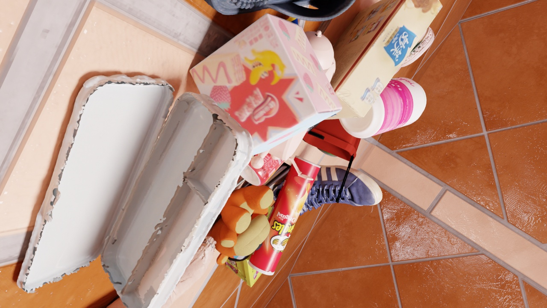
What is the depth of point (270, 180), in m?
0.719
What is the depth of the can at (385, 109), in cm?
67.6
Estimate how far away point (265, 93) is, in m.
0.325
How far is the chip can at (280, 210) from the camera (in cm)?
71.4
